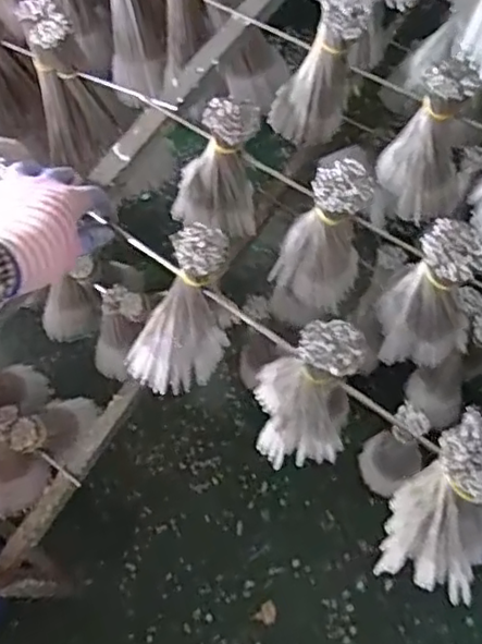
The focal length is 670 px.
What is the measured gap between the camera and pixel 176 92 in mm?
645

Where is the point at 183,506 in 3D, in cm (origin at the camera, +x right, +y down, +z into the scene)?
(-9.7, 29.5, 121.9)

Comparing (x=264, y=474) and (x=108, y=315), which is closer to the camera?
(x=108, y=315)

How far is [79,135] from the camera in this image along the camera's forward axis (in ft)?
2.617

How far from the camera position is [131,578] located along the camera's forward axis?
1.198 meters

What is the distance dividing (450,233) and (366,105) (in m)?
0.945

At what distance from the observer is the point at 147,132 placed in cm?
63.0

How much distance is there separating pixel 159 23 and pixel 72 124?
220 mm

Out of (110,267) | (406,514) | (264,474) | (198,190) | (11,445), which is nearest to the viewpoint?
(406,514)

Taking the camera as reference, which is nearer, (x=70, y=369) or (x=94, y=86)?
(x=94, y=86)

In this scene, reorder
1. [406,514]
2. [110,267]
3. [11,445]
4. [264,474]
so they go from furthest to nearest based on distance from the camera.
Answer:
[264,474], [110,267], [11,445], [406,514]

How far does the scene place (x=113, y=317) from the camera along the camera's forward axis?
100.5 cm

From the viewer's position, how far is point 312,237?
25.53 inches

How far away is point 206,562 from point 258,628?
121 mm

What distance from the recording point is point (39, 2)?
0.657m

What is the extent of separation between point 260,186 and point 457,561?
0.591 meters

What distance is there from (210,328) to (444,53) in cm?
39.6

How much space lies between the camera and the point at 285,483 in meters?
1.200

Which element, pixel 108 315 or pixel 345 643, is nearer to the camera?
pixel 108 315

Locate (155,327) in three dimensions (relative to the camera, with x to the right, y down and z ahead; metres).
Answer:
(-0.076, 0.001, 0.608)

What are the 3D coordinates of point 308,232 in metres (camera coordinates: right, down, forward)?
(0.065, -0.089, 0.648)

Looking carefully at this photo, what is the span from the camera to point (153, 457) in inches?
49.44

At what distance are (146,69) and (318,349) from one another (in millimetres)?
640
